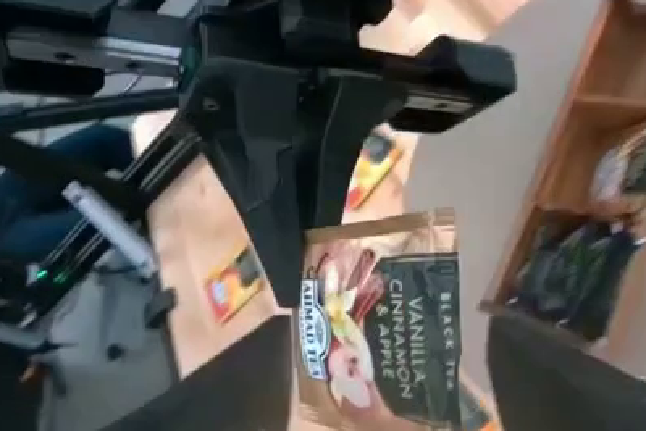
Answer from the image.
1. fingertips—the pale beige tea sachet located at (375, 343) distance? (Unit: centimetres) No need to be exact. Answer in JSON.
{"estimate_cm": 3}
